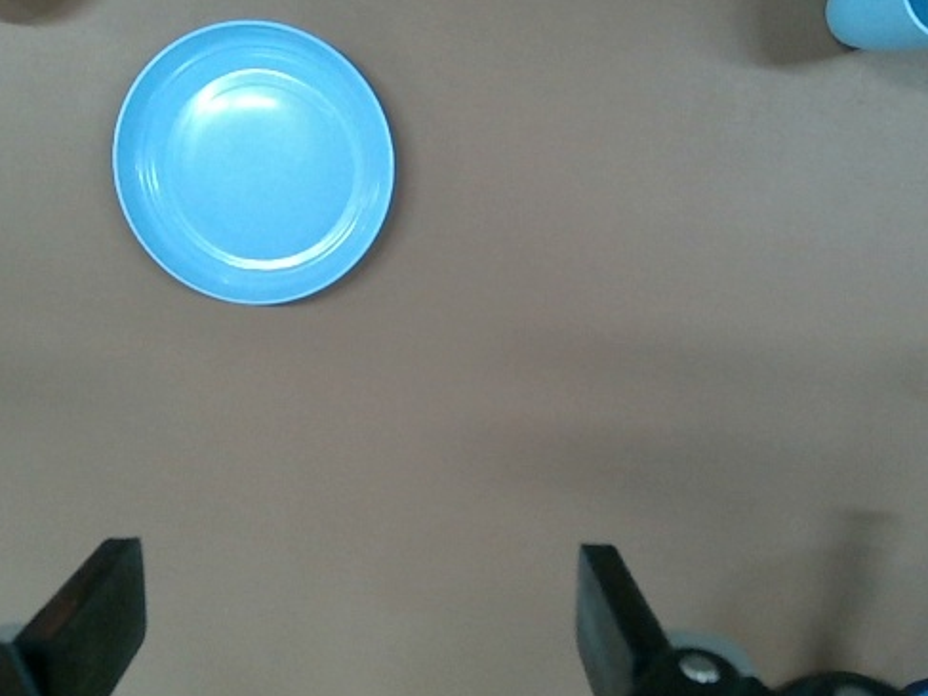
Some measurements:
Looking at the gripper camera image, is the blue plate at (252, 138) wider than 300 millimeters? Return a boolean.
False
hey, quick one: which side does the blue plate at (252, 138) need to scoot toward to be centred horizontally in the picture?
right
